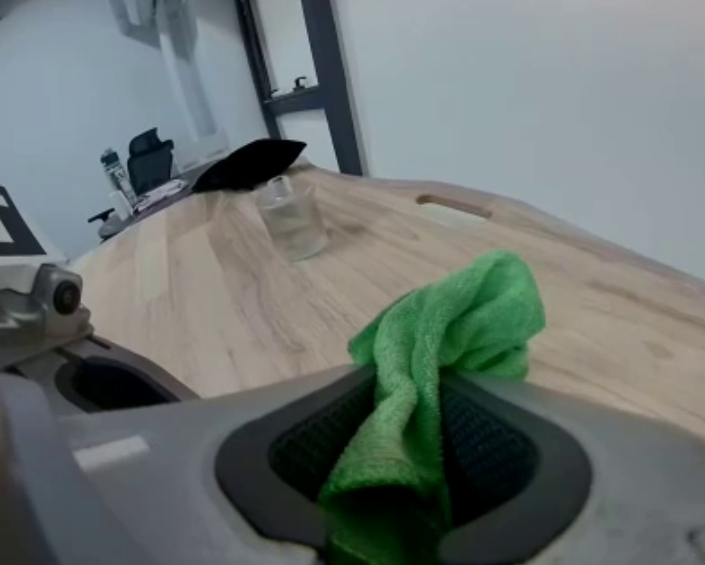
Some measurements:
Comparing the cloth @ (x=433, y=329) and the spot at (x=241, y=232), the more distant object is the spot at (x=241, y=232).
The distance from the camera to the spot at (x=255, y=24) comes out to 1209 millimetres.
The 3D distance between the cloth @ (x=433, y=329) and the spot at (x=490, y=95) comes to 707 millimetres.
